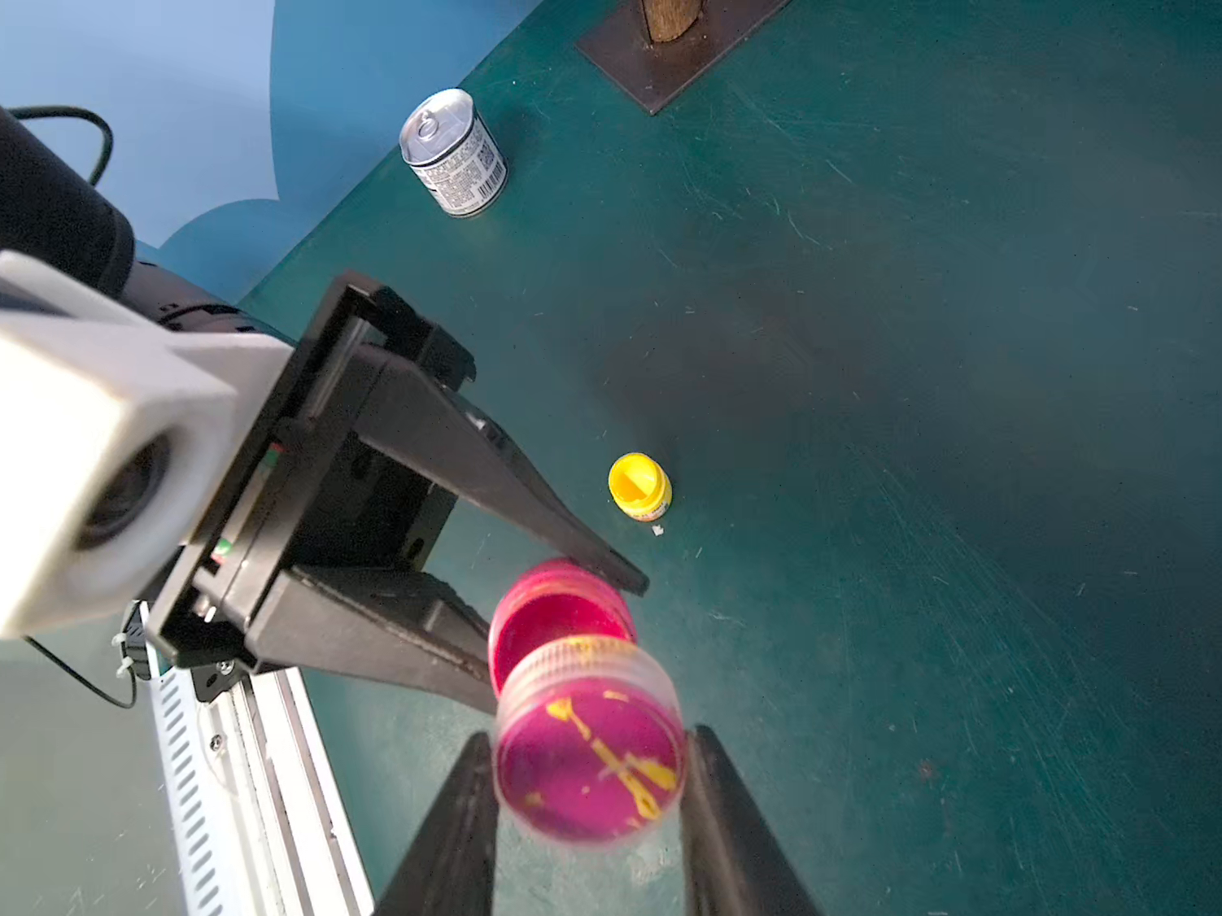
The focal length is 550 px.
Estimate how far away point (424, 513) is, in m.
0.17
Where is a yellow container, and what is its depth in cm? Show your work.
Pixel: (639, 482)
Edges: (615, 462), (665, 512)
Size in the image = √((665 - 615)² + (512 - 462)²) = 71 px
Physical size ≈ 4.1 cm
Distance = focal length × physical size / size in the image = 550 × 4.1 / 71 = 31.8 cm
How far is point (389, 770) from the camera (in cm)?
35.5
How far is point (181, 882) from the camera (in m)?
0.38
